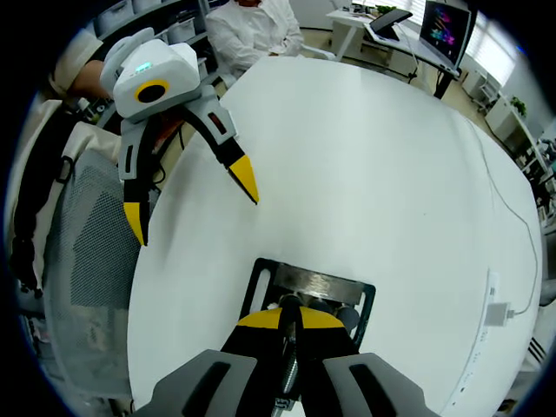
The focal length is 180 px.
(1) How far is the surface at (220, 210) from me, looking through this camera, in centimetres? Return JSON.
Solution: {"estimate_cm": 21.9}
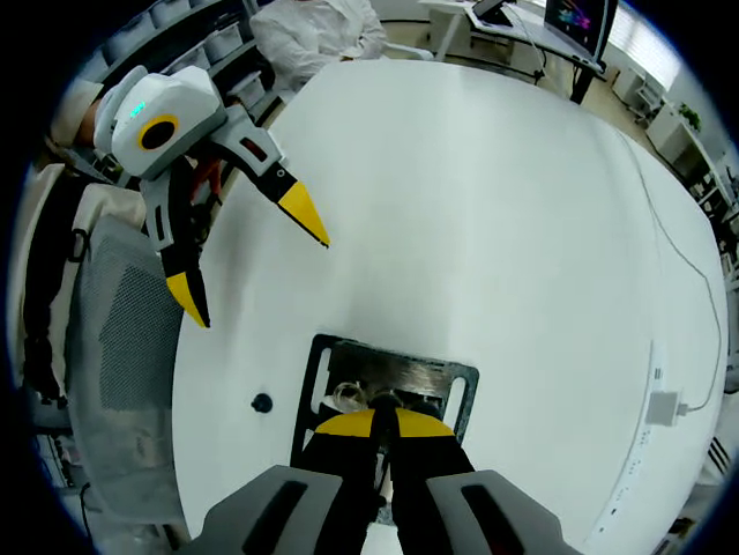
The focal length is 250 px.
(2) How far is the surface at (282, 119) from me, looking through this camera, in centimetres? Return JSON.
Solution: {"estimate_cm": 27.9}
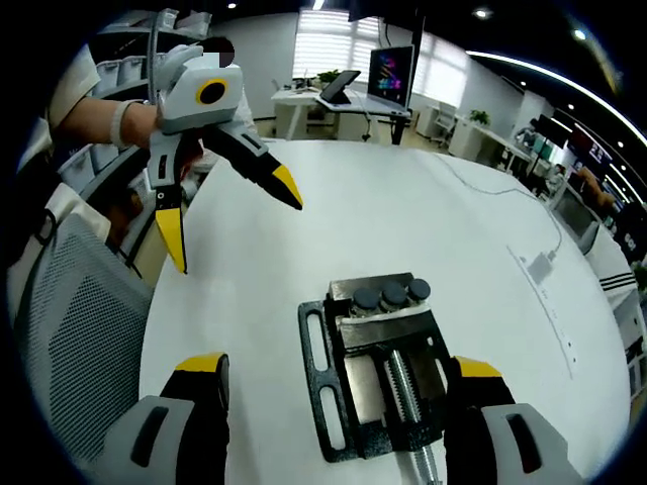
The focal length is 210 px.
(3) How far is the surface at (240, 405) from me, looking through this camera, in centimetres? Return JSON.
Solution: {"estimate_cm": 13.5}
